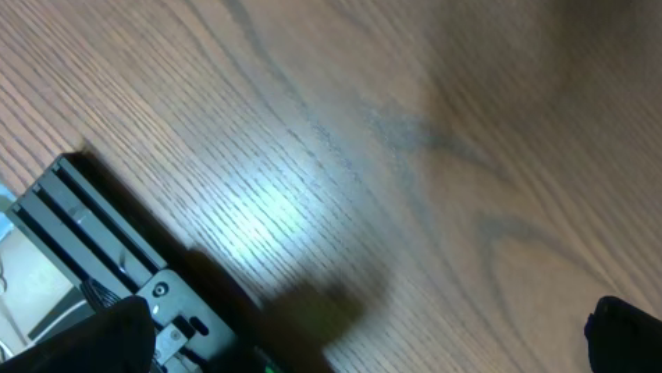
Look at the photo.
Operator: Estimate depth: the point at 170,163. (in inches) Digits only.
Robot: 13.2
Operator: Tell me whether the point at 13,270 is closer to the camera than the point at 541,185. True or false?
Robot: False
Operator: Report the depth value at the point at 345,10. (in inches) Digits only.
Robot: 12.1
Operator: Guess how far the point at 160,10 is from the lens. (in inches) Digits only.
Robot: 12.7
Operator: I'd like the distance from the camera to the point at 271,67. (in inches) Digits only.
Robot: 12.5
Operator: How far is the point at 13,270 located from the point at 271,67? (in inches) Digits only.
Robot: 9.8
